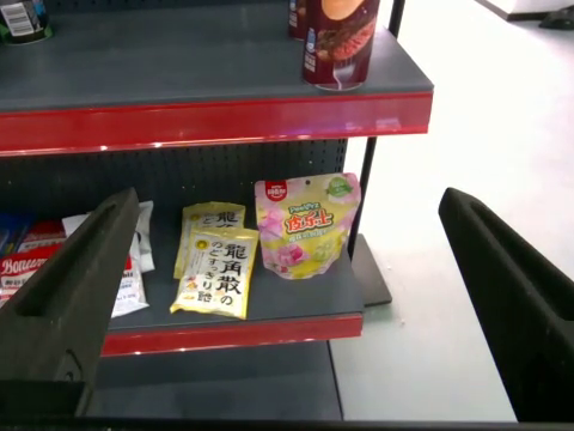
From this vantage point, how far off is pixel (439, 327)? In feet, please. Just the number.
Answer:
4.7
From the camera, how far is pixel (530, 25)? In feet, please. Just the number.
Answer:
10.6
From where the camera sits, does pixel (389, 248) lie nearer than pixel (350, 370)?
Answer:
no
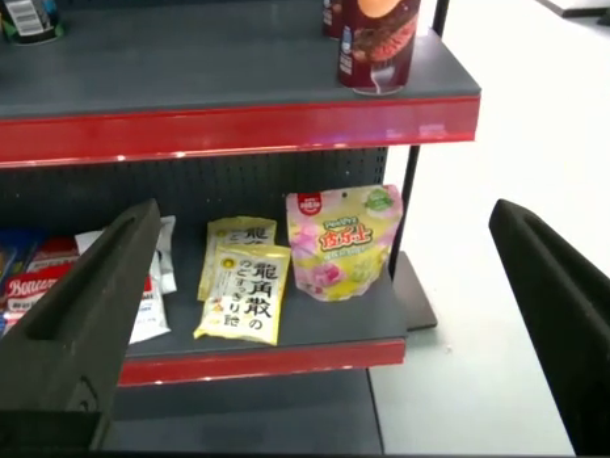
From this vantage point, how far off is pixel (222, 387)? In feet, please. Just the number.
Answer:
3.6
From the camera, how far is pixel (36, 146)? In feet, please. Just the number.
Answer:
1.2
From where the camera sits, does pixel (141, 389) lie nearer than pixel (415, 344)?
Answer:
yes
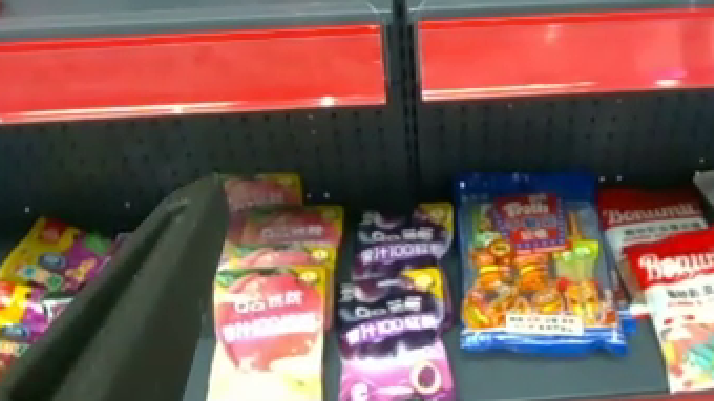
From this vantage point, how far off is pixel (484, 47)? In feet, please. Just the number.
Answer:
1.2
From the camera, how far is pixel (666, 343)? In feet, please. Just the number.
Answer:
2.1
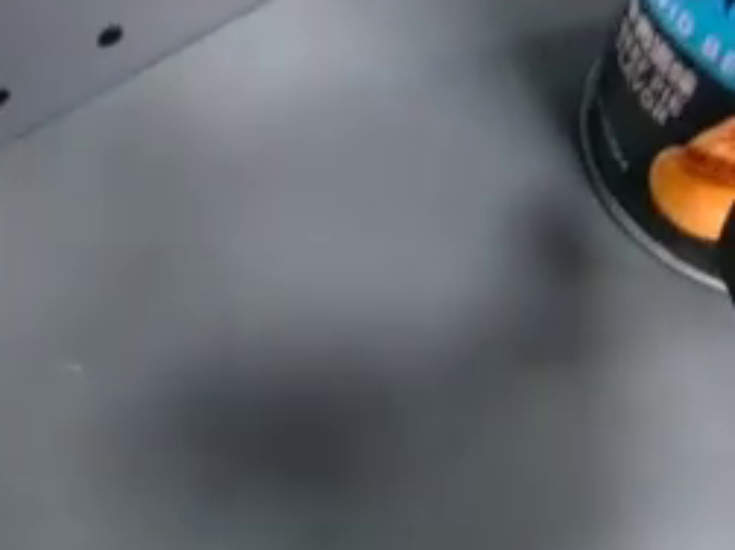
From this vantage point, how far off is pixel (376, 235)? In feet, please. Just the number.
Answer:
0.6
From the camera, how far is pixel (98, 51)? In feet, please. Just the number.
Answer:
0.7
